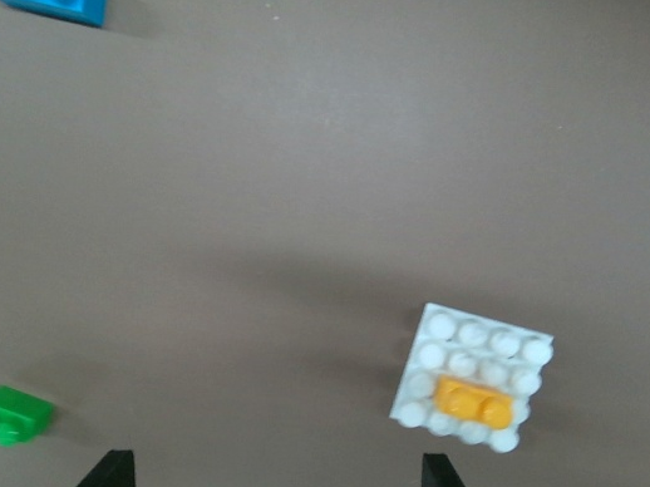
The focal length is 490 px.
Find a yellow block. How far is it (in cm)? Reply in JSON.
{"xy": [462, 399], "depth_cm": 44.1}
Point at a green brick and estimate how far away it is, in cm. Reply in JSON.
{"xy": [10, 414], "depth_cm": 49.7}
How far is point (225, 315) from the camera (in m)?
0.50
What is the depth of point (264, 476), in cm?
53.4
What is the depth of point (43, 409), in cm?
52.1
